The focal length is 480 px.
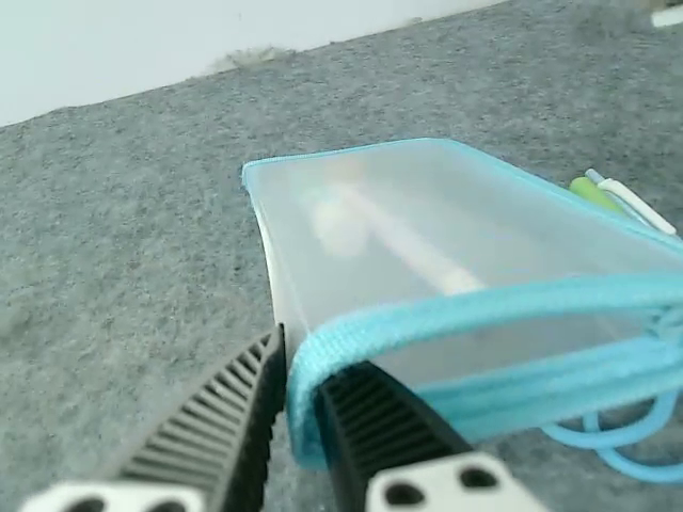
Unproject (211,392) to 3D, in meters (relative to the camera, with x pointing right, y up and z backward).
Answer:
(-0.027, -0.029, -0.102)

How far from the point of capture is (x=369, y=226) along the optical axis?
221mm

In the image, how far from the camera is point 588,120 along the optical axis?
1.029 ft

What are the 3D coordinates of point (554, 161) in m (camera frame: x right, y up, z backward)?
(0.129, 0.057, -0.291)

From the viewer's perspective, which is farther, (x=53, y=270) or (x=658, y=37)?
(x=658, y=37)

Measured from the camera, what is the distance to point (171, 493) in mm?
71

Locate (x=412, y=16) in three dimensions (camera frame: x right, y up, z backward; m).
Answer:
(0.065, 0.214, -0.431)

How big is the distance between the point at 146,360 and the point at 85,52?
278 millimetres

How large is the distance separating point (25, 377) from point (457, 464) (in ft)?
0.75

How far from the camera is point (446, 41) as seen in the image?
15.98 inches

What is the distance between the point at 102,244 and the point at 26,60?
0.19 m

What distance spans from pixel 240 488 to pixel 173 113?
35.3 cm

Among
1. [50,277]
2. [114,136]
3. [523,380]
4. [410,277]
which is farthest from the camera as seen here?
[114,136]

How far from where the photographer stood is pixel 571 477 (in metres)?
0.18

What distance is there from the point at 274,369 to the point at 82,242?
0.22 metres

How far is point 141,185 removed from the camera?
322 mm

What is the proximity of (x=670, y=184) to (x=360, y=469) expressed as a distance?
0.882 ft

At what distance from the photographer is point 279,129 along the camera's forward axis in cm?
34.6

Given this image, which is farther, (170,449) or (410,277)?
(410,277)

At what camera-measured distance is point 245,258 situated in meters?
0.27

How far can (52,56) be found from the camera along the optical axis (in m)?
0.37

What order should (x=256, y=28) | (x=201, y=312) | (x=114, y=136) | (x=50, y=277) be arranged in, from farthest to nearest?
(x=256, y=28)
(x=114, y=136)
(x=50, y=277)
(x=201, y=312)

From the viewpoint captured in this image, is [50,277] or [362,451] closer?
[362,451]
